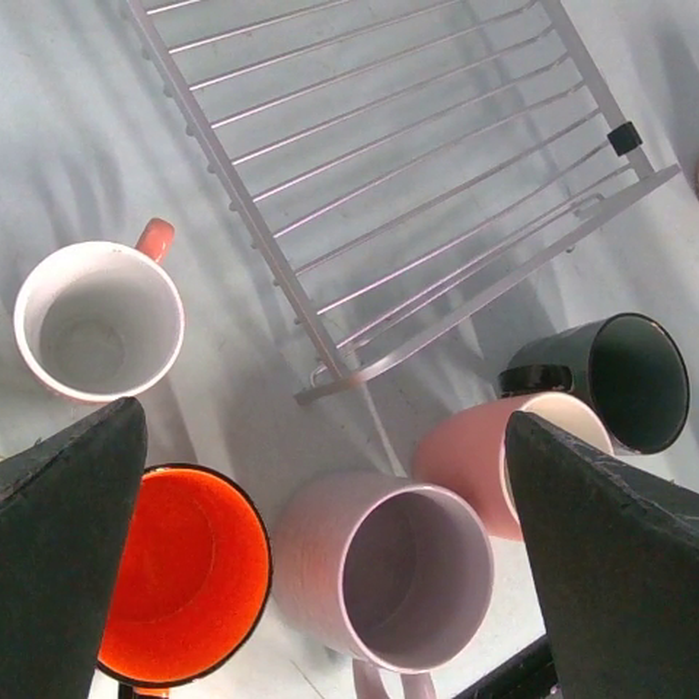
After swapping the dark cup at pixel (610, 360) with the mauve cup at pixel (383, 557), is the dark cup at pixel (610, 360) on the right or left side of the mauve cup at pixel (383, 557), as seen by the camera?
left

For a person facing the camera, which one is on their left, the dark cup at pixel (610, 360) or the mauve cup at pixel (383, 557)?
the dark cup

